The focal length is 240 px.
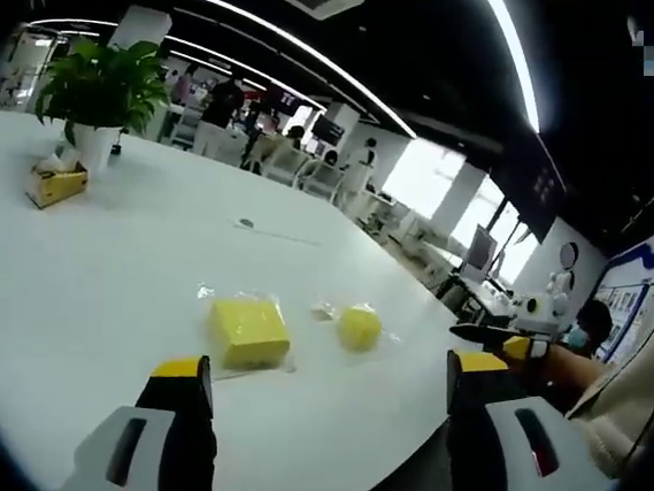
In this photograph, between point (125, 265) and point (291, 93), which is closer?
point (125, 265)

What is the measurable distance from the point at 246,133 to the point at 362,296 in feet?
11.097

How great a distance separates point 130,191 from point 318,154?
3778 mm

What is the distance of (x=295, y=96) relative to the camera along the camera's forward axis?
312.2cm

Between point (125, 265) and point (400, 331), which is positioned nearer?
point (125, 265)

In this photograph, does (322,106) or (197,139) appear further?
(322,106)

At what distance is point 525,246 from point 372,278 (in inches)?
178.75

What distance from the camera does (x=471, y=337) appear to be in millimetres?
312

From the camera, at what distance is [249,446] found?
0.543ft

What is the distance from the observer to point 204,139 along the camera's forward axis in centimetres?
237.6

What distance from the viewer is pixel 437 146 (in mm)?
5145

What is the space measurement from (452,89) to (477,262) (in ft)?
10.563

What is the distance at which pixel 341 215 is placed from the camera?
1309 mm

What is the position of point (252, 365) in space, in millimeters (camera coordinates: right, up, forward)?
(-91, -145, 261)

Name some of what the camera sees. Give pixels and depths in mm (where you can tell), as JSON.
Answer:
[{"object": "white table", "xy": [93, 289]}, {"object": "rounder yellow block", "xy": [359, 328], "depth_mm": 391}, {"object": "square yellow block", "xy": [247, 331], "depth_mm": 256}]

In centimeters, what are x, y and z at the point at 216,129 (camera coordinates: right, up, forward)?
(-127.2, 133.2, 236.8)

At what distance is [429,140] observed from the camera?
5273 millimetres

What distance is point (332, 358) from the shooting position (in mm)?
345
